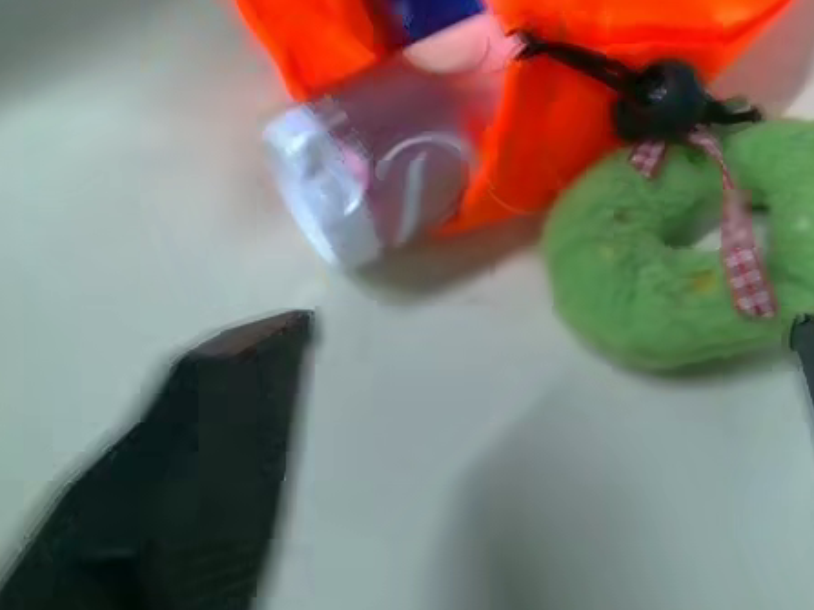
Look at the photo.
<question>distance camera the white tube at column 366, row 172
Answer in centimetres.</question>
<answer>The depth is 14.8 cm.</answer>
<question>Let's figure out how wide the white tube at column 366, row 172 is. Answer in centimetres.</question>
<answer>Probably around 4.9 cm.</answer>
